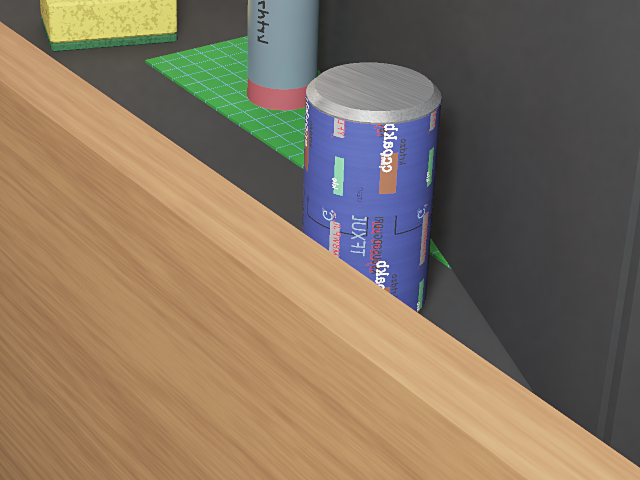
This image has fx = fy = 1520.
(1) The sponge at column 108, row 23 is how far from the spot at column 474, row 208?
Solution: 15.6 inches
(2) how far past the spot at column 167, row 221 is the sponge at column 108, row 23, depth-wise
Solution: 27.5 inches
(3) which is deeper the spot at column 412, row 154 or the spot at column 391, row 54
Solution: The spot at column 391, row 54
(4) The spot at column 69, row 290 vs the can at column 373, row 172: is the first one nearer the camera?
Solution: Yes
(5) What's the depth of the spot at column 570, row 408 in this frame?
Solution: 26.9 inches
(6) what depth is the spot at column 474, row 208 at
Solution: 30.6 inches
